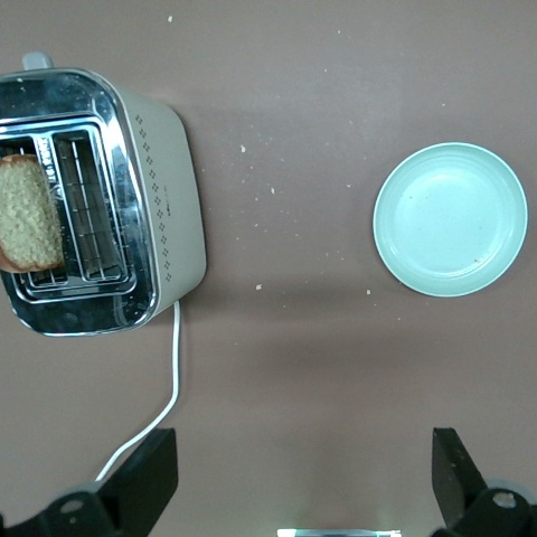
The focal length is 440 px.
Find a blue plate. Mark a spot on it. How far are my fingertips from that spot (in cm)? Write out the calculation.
Where the fingertips would meet: at (306, 437), depth ≈ 16.4 cm
Blue plate: at (450, 218), depth ≈ 57.0 cm
Forward = object depth - fingertip depth = 57.0 - 16.4 = 40.6 cm
Right of the fingertips ≈ 16.4 cm
Down from the fingertips ≈ -13.4 cm
Straight-line distance = √(forward² + right² + down²) = √(40.6² + 16.4² + (-13.4)²) = 45.8 cm
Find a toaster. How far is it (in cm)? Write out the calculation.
Position in the image: (110, 145)
Opposite edges: (58, 69), (123, 329)
Apparent span = √((123 - 58)² + (329 - 69)²) = 268 px
Actual span ≈ 24.1 cm
Depth = focal length · actual span / apparent span = 440 · 24.1 / 268 = 39.6 cm
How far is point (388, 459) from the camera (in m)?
0.65
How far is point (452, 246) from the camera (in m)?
0.58
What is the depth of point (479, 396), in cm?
62.8
